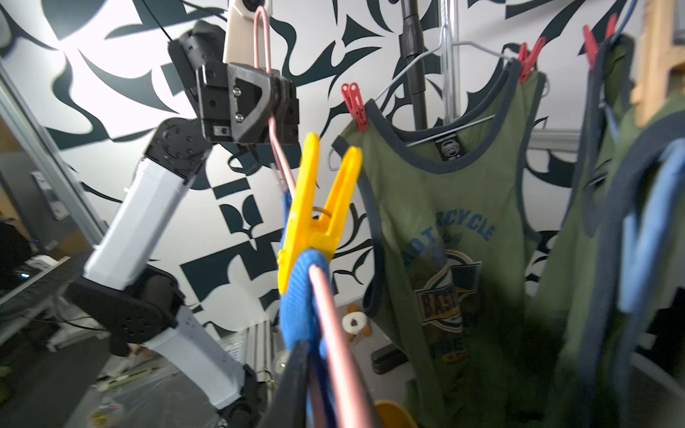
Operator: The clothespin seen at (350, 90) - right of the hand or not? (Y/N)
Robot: Y
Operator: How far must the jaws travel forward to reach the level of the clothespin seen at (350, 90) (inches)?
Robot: 9.6 inches
